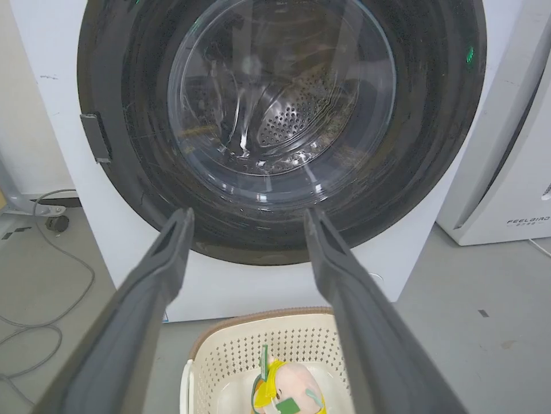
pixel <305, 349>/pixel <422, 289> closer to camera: Pixel <305, 349>
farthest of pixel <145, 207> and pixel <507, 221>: Pixel <507, 221>
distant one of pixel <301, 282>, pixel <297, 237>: Pixel <301, 282>
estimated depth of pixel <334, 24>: 347 millimeters
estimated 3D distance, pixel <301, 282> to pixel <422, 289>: 376 millimeters
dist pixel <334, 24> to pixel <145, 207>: 348 millimeters
